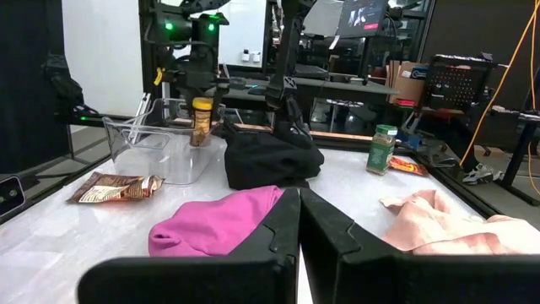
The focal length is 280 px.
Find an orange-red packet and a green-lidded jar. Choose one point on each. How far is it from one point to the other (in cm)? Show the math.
Orange-red packet: pixel (398, 164), depth ≈ 67.7 cm
Green-lidded jar: pixel (383, 143), depth ≈ 59.0 cm
Difference in the image plane ≈ 8.8 cm
Depth difference = 67.7 − 59.0 = 8.7 cm
Straight-line distance = √(difference in the image plane² + depth difference²) = √(8.8² + 8.7²) = 12.4 cm
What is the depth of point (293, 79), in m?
0.719
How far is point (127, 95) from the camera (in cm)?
269.5
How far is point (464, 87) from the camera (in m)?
1.686
